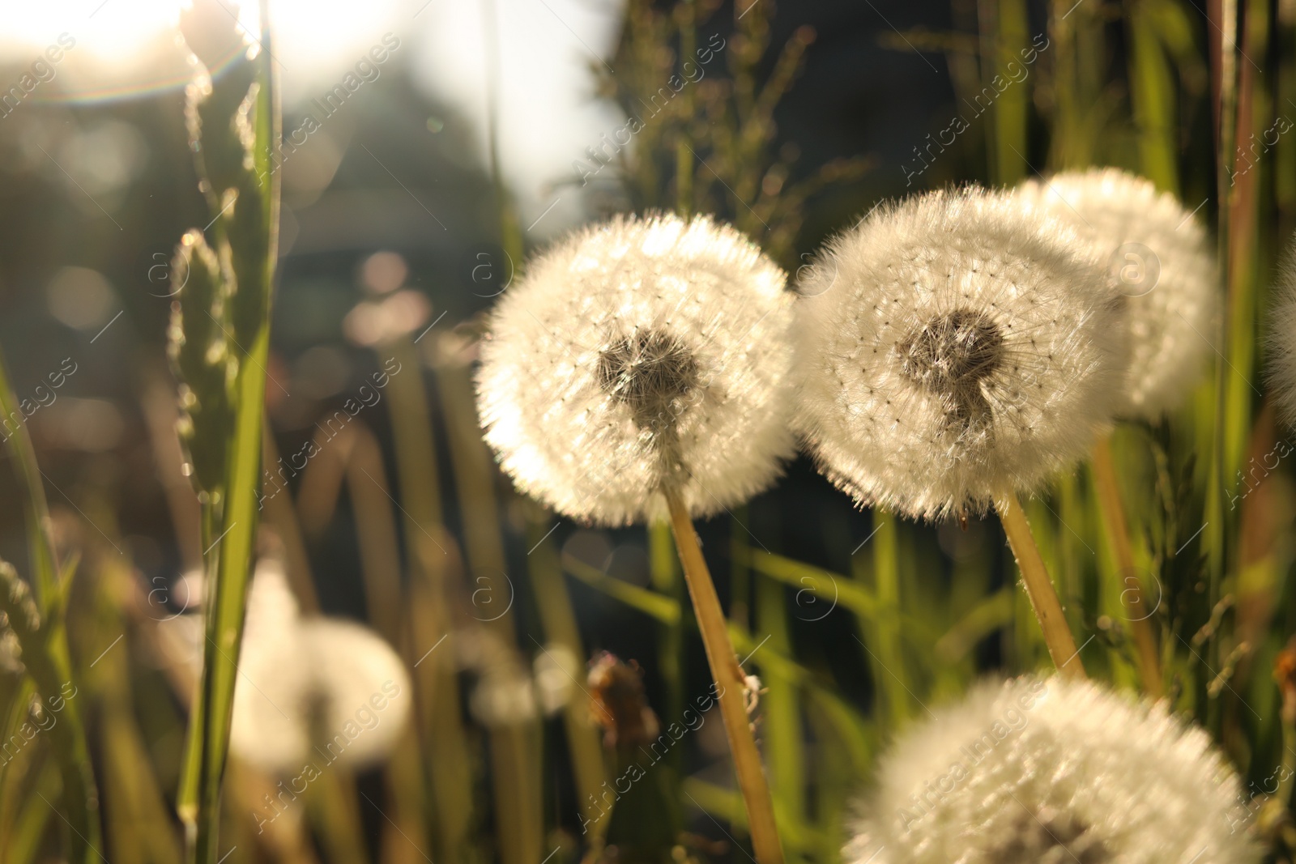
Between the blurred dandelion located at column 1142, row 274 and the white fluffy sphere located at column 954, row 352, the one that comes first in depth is the white fluffy sphere.
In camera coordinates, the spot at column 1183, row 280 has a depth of 19 centimetres.
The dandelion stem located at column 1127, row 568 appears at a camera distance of 18 centimetres.
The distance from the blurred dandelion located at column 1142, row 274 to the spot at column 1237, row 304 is 2 centimetres.
